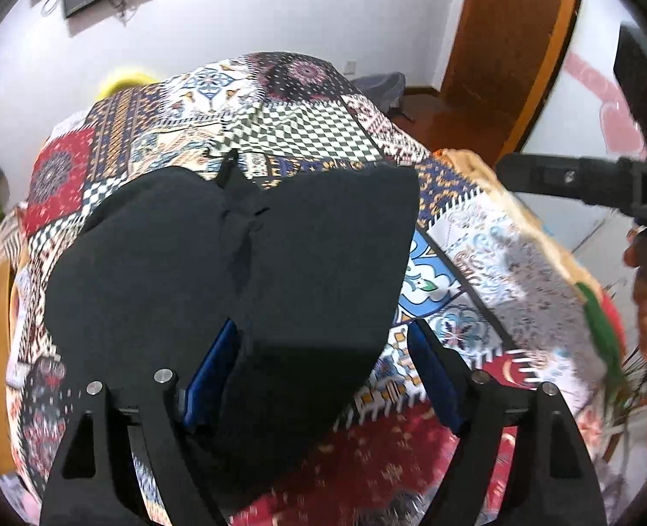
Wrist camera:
Locate a patchwork bed cover with one point. Don't guess: give "N/A" if it isn't shown. -> x=314, y=118
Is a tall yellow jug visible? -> No
nearer the camera? pixel x=186, y=161 or pixel x=262, y=136
Reply in plain English. -> Looking at pixel x=186, y=161 and pixel x=262, y=136, the camera sits closer to pixel x=186, y=161.
